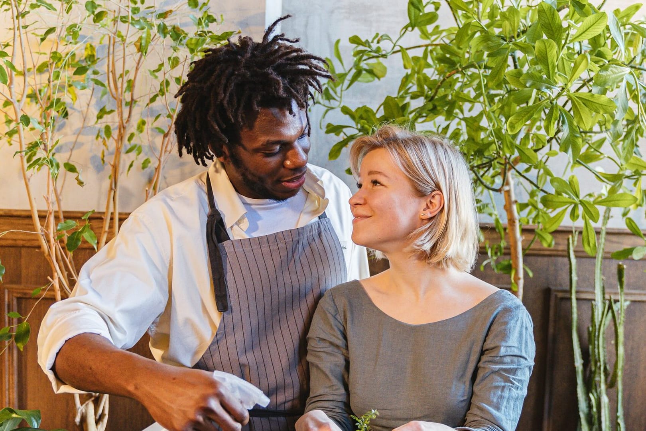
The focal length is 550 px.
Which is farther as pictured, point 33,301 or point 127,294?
point 33,301

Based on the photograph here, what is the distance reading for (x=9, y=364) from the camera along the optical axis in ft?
6.58

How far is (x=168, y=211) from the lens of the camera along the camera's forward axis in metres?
1.31

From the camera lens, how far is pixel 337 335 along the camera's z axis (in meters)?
1.29

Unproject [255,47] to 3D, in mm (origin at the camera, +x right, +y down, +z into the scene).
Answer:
(-169, -416, 1370)

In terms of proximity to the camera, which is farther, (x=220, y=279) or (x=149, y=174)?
(x=149, y=174)

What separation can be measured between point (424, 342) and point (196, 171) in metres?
1.08

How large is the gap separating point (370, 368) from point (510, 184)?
0.74 m

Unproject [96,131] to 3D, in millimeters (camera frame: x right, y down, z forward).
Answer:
(-808, -298, 1970)

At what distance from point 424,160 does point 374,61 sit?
2.99 feet

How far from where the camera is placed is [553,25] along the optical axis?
1018 millimetres

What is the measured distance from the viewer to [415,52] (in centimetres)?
202

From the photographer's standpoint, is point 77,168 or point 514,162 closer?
point 514,162

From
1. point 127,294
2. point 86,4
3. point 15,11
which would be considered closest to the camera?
point 127,294

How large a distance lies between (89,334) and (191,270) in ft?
1.00

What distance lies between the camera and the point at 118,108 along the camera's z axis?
1.70 meters

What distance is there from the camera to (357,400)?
122 centimetres

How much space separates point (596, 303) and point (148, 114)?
5.28 feet

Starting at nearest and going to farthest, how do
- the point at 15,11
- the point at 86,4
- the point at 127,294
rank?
the point at 127,294 → the point at 86,4 → the point at 15,11

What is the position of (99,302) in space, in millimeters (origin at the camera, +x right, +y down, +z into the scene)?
(-466, 180, 1149)

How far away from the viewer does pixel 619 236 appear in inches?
77.6

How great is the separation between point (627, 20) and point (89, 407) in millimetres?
1800

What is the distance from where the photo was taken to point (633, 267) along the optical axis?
199 cm
